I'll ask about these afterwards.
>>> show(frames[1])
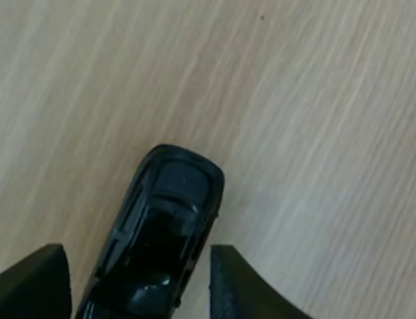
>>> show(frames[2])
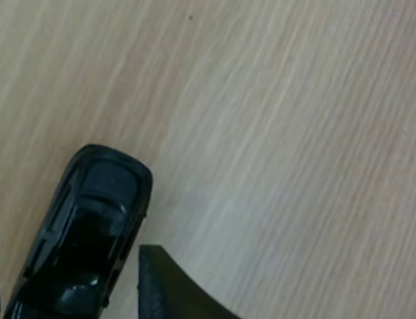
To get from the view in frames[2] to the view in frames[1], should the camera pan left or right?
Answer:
Left
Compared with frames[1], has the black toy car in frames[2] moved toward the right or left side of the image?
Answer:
Left
